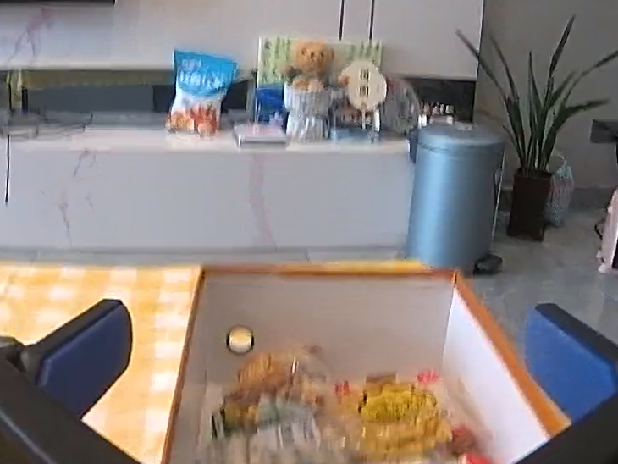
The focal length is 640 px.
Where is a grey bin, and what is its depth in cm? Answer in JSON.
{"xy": [460, 157], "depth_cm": 169.0}
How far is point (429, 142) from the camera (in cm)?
173.4
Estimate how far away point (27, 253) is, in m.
1.670
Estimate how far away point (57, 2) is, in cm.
170.3
